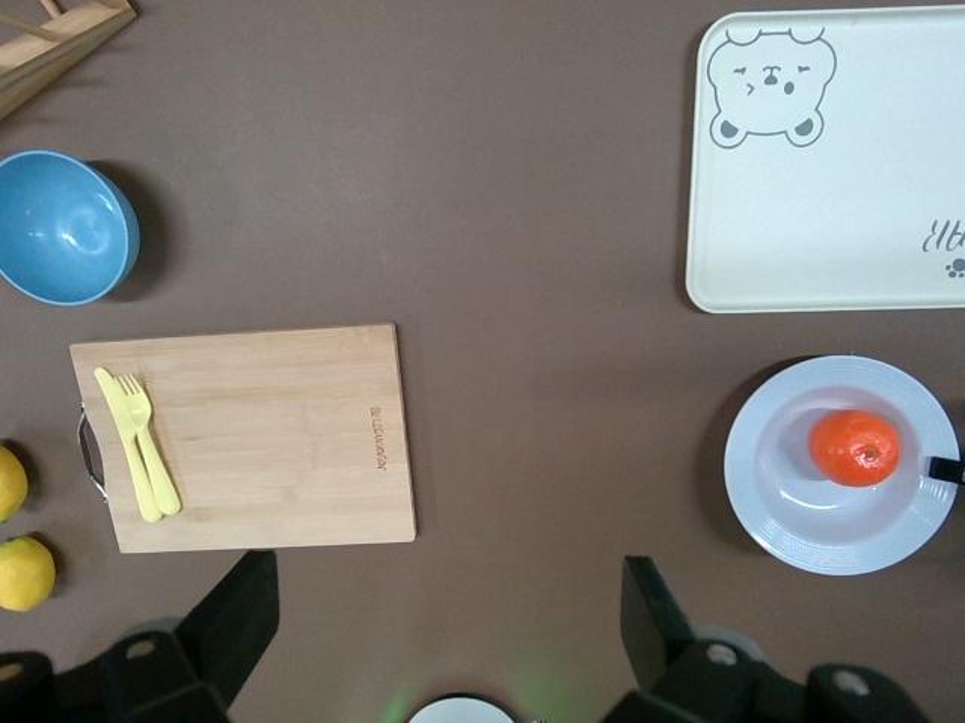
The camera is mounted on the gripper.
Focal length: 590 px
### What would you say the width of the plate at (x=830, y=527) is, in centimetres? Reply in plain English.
The breadth of the plate at (x=830, y=527) is about 21.0 cm.

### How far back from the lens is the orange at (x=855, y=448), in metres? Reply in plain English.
The camera is separated from the orange at (x=855, y=448) by 0.555 m.

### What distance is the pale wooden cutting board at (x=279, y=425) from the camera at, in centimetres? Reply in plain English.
The pale wooden cutting board at (x=279, y=425) appears at a camera distance of 60.1 cm.

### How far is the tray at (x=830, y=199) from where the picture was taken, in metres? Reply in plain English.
The distance between the lens and the tray at (x=830, y=199) is 0.552 m.

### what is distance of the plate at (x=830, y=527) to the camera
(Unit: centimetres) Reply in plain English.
The estimated depth of the plate at (x=830, y=527) from the camera is 62.1 cm.

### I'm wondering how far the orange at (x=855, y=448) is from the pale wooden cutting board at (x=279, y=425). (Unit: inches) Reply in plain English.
The estimated distance from the orange at (x=855, y=448) to the pale wooden cutting board at (x=279, y=425) is 22.4 in.

